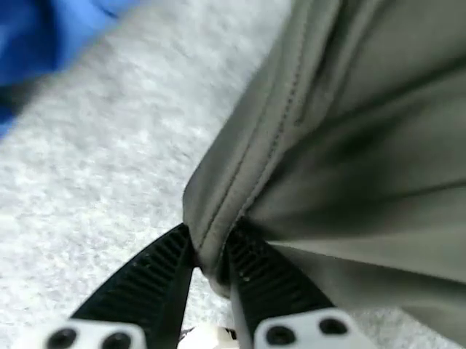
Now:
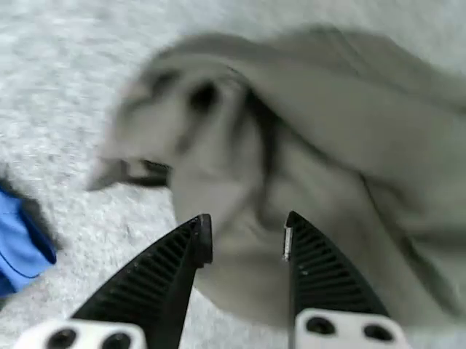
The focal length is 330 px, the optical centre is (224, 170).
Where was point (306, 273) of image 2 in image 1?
on the gripper
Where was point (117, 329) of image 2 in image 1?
on the gripper
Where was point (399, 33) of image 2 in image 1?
out of view
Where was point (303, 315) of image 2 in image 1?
on the gripper
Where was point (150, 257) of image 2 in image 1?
on the gripper
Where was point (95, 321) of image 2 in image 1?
on the gripper
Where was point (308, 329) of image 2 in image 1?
on the gripper
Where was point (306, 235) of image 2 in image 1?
on the gripper
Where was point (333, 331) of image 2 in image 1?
on the gripper
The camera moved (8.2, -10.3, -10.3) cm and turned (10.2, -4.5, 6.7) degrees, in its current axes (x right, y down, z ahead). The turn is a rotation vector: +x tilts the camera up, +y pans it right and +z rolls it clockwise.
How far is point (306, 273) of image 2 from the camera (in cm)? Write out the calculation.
In image 1: it moves with the camera, so can't triangulate
Estimated depth: about 9.5 cm
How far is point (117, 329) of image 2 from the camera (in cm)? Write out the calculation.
In image 1: it moves with the camera, so can't triangulate
Estimated depth: about 7.2 cm
